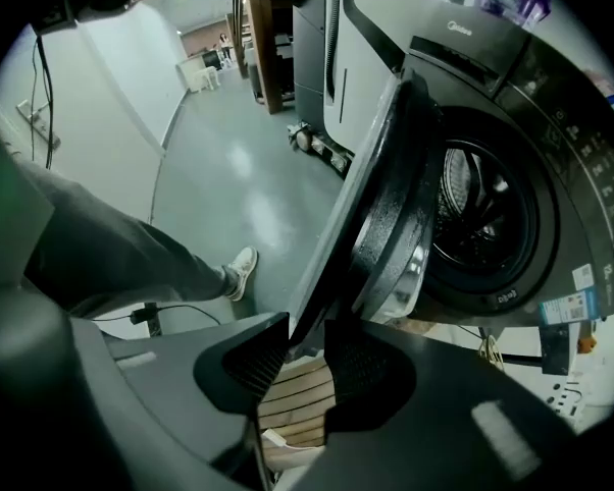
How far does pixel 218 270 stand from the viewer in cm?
53.4

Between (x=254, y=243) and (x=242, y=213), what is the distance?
21.4 centimetres

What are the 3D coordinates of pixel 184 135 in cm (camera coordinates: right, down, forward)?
(-137.7, -121.2, 120.8)

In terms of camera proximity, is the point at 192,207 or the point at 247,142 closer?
the point at 192,207

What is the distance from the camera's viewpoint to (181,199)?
90.5cm

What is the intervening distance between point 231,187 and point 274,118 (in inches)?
34.49

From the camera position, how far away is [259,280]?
0.72 m

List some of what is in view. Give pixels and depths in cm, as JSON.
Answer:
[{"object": "door", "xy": [389, 210], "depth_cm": 6.3}]

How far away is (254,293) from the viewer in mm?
700

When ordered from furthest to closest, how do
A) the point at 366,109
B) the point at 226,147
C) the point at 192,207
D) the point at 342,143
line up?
the point at 226,147, the point at 192,207, the point at 342,143, the point at 366,109

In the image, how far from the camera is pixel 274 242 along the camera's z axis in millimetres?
783

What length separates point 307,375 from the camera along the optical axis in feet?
2.05

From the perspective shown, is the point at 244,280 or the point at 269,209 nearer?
the point at 244,280

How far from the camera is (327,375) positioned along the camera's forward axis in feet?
2.05

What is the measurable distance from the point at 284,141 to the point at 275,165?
283 millimetres

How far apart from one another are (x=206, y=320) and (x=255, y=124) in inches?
62.41

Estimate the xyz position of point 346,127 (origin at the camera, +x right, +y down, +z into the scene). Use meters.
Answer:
(0.175, -0.522, 0.569)

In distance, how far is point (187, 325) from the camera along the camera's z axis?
25.57 inches
